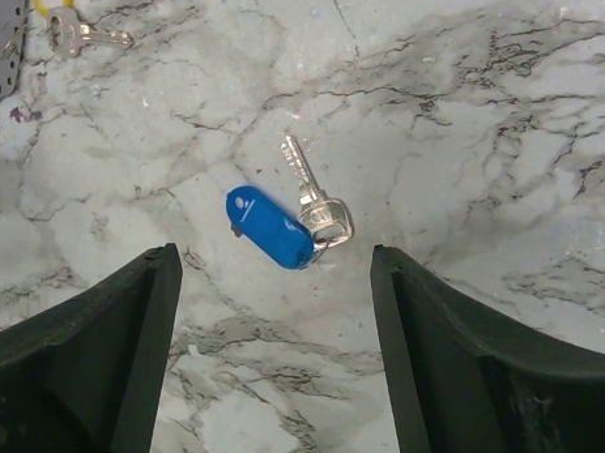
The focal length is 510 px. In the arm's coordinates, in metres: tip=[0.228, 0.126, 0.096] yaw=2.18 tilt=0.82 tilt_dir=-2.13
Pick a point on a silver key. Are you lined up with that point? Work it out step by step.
Silver key: pixel (322, 213)
Going straight down, the gripper lands at: (355, 214)
Gap right in the image ~ -0.015 m
Gap up in the image ~ -0.001 m
Image right, in the arm's axes = (cos(yaw), sin(yaw)) = (cos(2.18), sin(2.18)) = (-0.572, 0.820)
Image up, in the arm's axes = (-sin(yaw), cos(yaw)) = (-0.820, -0.572)
Move = gap right * image right + gap up * image up = -0.015 * (-0.572, 0.820) + (-0.001) * (-0.820, -0.572) = (0.009, -0.012) m
Goal = tip + move = (0.228, 0.126) + (0.009, -0.012) = (0.237, 0.114) m
Distance to move = sqrt(0.009**2 + (-0.012)**2) = 0.015 m
Lined up (within 0.02 m)? 0.015 < 0.02, so yes
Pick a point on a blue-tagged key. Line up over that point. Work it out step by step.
Blue-tagged key: pixel (255, 216)
Going straight down, the gripper lands at: (355, 214)
Gap right in the image ~ -0.047 m
Gap up in the image ~ -0.003 m
Image right, in the arm's axes = (cos(yaw), sin(yaw)) = (cos(2.18), sin(2.18)) = (-0.572, 0.820)
Image up, in the arm's axes = (-sin(yaw), cos(yaw)) = (-0.820, -0.572)
Move = gap right * image right + gap up * image up = -0.047 * (-0.572, 0.820) + (-0.003) * (-0.820, -0.572) = (0.029, -0.037) m
Goal = tip + move = (0.228, 0.126) + (0.029, -0.037) = (0.257, 0.089) m
Distance to move = sqrt(0.029**2 + (-0.037)**2) = 0.047 m
Lined up before moving (within 0.02 m)? 0.047 >= 0.02, so no
